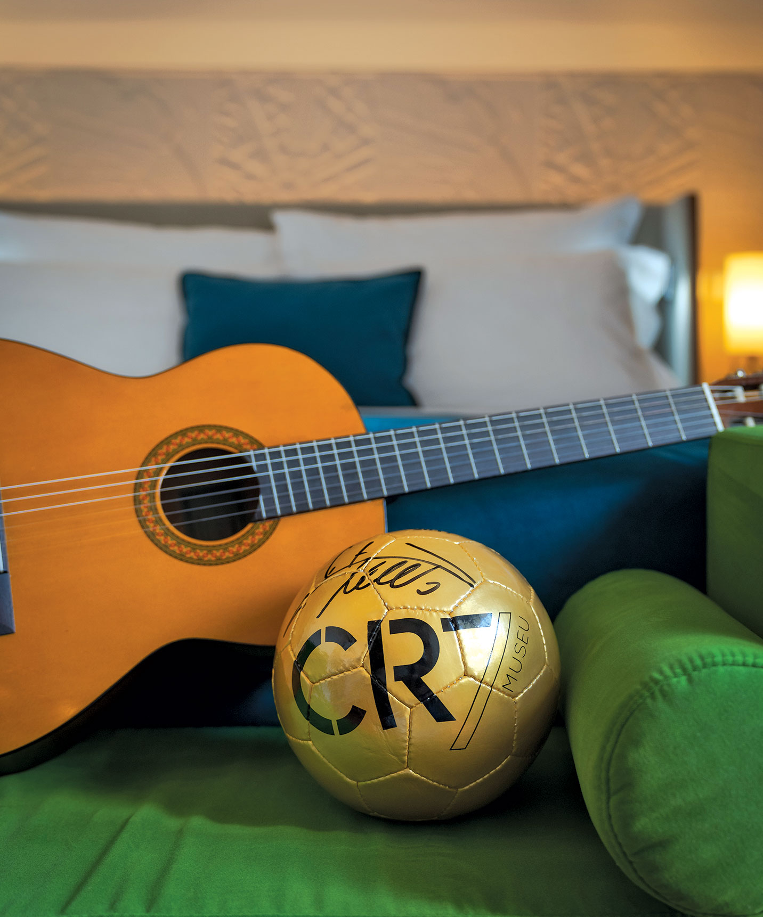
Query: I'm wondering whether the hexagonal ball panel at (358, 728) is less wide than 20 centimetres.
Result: Yes
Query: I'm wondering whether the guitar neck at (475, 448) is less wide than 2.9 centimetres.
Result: No
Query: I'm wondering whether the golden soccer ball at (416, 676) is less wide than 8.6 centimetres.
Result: No
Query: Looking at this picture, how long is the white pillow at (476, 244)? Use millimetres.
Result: 776 millimetres
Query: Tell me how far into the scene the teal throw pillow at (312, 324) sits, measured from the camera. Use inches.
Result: 49.5 inches
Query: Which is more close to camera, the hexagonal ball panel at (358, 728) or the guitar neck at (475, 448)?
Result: The hexagonal ball panel
